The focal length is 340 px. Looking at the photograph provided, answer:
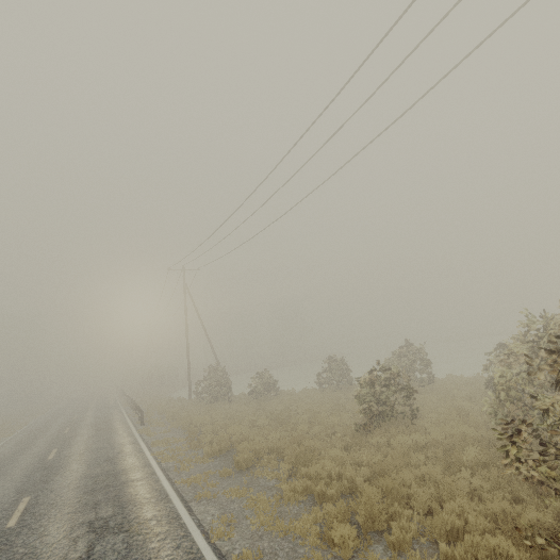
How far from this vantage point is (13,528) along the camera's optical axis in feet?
24.7

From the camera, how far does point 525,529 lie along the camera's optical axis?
465 cm

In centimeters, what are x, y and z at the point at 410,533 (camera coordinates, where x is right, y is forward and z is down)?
(219, 543, 431)

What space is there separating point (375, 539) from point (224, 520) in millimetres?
3230

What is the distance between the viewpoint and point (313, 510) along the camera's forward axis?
692 centimetres

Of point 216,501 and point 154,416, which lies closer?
point 216,501

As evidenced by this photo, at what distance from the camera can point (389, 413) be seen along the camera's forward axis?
11.9 metres

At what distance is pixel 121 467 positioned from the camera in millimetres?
11419

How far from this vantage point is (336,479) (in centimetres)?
851

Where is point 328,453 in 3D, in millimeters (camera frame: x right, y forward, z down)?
(1438, 9771, 5233)

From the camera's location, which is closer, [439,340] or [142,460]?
[142,460]

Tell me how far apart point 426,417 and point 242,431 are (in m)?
7.48

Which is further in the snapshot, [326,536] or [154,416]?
[154,416]

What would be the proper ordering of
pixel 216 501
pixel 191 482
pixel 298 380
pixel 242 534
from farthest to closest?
pixel 298 380 > pixel 191 482 > pixel 216 501 > pixel 242 534

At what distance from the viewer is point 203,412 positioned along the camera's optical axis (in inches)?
817

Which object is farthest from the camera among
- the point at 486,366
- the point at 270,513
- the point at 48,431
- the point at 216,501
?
the point at 48,431

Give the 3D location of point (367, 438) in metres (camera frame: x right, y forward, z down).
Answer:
(2.88, 10.84, 5.29)

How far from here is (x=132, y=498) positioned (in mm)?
8517

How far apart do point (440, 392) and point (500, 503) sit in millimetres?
11548

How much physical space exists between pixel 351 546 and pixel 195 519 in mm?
3787

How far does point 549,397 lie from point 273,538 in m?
5.63
